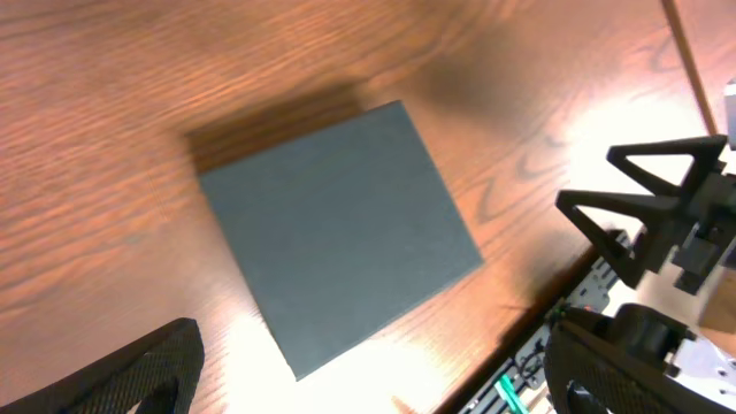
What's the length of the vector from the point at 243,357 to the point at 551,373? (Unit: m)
I get 0.364 metres.

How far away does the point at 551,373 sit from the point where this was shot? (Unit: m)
Its depth is about 0.092 metres.

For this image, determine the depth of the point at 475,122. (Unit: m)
0.510 metres from the camera.

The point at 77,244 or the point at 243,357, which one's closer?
The point at 77,244 is nearer.

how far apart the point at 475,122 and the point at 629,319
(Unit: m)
Straight line: 0.304 metres.

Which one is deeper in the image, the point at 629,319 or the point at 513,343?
It's the point at 513,343.

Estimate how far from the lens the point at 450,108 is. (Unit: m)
The camera is 0.494 metres from the point at 450,108.

